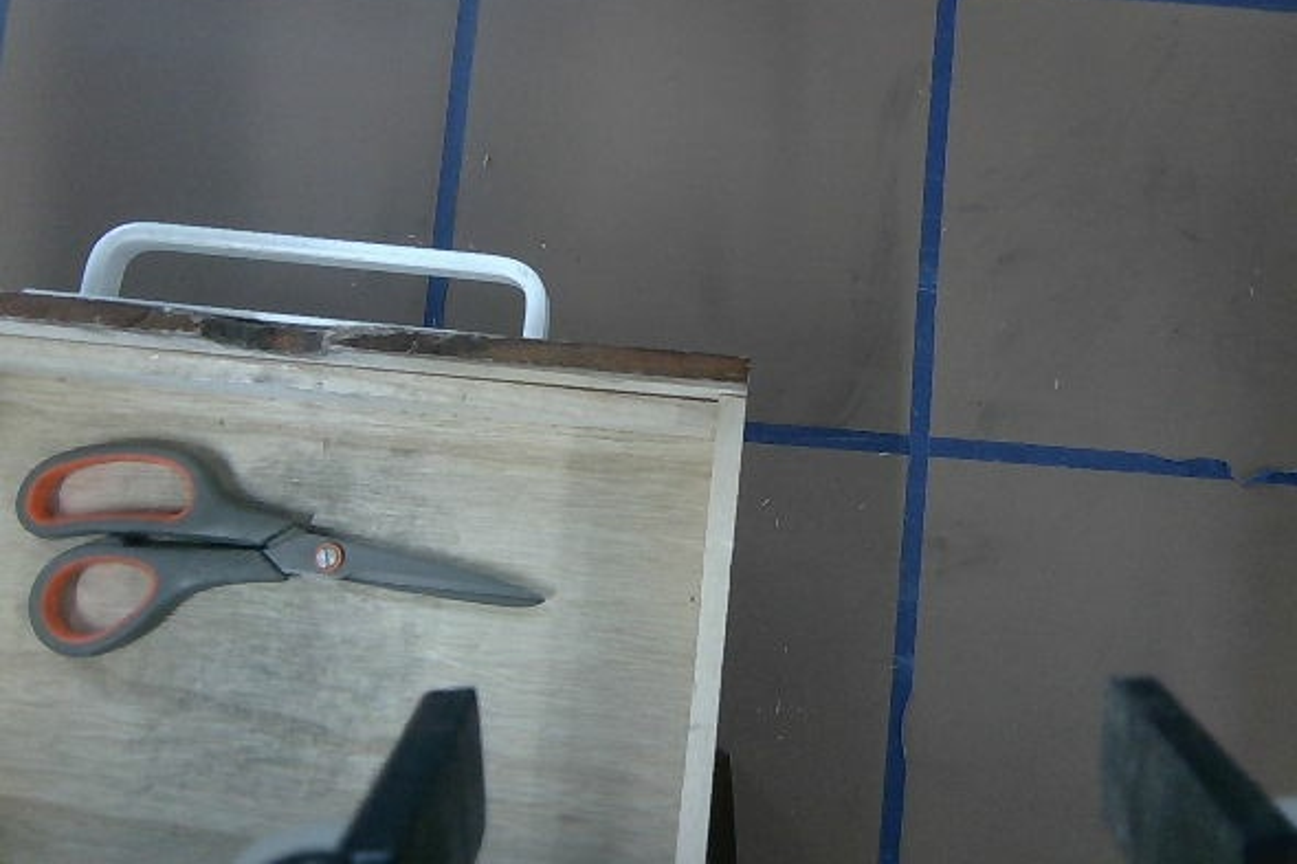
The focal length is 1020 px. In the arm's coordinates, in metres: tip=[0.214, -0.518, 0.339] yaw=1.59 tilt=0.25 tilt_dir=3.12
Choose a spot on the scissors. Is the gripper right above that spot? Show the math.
Scissors: pixel (216, 539)
Going straight down, the gripper lands at: (735, 556)
Gap right in the image ≈ -0.195 m
Gap up in the image ≈ 0.018 m
Image right, in the arm's axes = (cos(yaw), sin(yaw)) = (cos(1.59), sin(1.59)) = (-0.019, 1.000)
Image up, in the arm's axes = (-sin(yaw), cos(yaw)) = (-1.000, -0.019)
Move = gap right × image right + gap up × image up = -0.195 × (-0.019, 1.000) + 0.018 × (-1.000, -0.019) = (-0.014, -0.195) m
Goal = tip + move = (0.214, -0.518) + (-0.014, -0.195) = (0.200, -0.713) m
Length of the move = √((-0.014)² + (-0.195)²) = 0.196 m
Lined up (within 0.02 m)? 0.196 ≥ 0.02, so no
